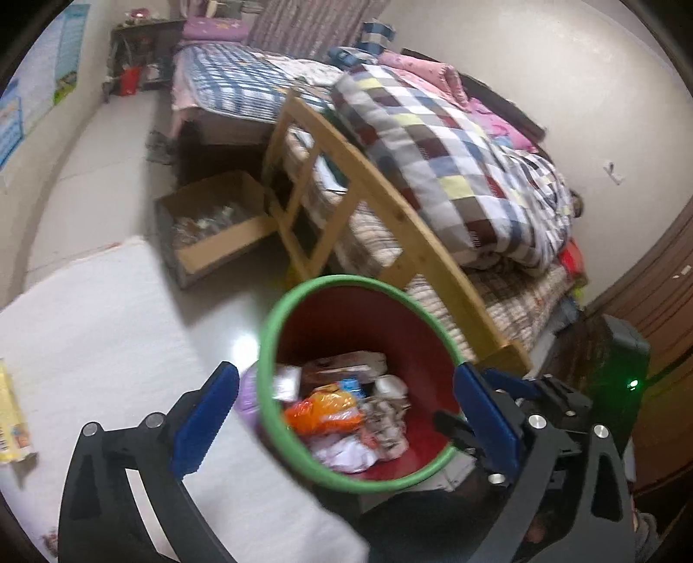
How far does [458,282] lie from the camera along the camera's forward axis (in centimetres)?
32.4

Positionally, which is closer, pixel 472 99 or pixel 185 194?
pixel 185 194

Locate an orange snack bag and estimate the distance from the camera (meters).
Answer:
(323, 412), 0.278 meters

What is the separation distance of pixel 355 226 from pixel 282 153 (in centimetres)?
35.0

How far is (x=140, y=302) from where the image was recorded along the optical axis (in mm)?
217

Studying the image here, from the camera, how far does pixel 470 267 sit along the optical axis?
22.51 inches

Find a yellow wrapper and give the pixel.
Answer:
(11, 420)

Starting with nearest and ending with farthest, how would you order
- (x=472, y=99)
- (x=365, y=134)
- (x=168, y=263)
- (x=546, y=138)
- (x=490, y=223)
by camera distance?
(x=490, y=223) → (x=365, y=134) → (x=168, y=263) → (x=546, y=138) → (x=472, y=99)

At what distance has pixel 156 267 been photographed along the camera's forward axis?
9.90 inches

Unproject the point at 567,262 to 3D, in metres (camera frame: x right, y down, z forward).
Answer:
(1.298, -0.174, 1.177)

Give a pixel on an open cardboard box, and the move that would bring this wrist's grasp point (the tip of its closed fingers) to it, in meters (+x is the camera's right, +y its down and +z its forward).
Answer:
[212, 225], offset (-0.394, -0.228, 0.558)

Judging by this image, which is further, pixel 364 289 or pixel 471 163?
pixel 471 163

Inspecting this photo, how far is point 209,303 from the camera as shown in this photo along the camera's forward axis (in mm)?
720

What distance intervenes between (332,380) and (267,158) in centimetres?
64.7

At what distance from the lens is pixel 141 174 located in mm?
843

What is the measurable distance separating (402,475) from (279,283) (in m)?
0.72

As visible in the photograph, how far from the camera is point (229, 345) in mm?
683

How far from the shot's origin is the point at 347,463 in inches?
10.69

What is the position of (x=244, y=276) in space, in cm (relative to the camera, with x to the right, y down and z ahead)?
(-33.7, -5.2, 81.8)

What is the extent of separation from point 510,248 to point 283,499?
566mm
